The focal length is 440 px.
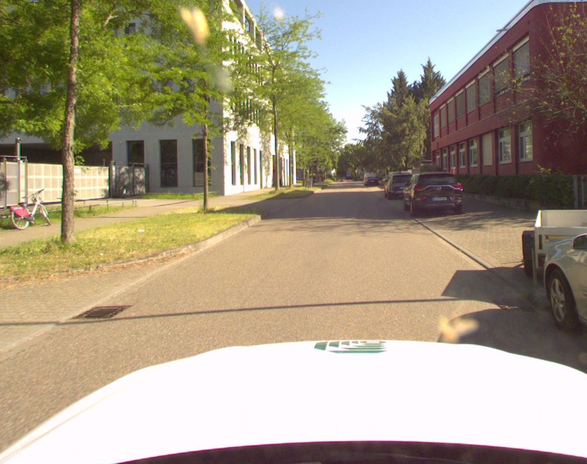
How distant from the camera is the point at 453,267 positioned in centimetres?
708

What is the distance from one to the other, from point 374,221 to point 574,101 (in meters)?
8.32

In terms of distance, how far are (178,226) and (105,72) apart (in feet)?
17.7

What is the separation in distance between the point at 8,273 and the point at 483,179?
65.4 feet

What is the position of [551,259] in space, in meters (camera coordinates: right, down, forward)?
(2.65, 0.29, 4.30)

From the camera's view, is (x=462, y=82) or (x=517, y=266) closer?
(x=517, y=266)

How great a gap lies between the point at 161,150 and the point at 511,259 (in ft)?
110

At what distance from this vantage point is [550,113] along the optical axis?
1417 centimetres

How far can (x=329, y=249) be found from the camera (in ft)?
30.1

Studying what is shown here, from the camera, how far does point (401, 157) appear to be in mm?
53523

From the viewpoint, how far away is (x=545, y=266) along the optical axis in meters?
4.51

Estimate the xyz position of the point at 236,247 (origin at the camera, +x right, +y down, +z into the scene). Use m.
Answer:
(-1.22, 0.31, 10.18)

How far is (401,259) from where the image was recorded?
7.91m

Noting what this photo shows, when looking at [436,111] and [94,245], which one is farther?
[436,111]

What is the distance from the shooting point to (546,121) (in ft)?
55.2

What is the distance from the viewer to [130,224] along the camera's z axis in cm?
1463

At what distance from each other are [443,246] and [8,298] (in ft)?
24.7

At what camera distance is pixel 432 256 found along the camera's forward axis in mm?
8035

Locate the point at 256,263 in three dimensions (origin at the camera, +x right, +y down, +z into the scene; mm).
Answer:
(-608, 527, 8179)

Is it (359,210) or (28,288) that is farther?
(359,210)

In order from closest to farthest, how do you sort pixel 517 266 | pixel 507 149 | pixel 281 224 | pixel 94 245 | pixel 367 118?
pixel 517 266 < pixel 94 245 < pixel 281 224 < pixel 507 149 < pixel 367 118

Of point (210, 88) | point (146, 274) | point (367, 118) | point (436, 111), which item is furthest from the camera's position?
point (367, 118)

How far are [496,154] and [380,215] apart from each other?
36.6 feet
